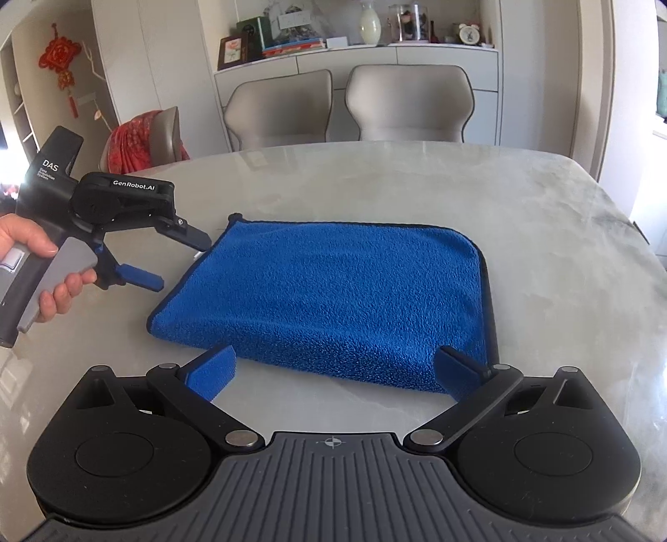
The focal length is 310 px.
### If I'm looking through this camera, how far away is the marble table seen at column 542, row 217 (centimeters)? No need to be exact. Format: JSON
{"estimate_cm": 32}

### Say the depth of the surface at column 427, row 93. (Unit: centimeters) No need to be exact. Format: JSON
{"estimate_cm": 90}

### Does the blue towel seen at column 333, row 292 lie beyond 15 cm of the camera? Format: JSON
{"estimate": true}

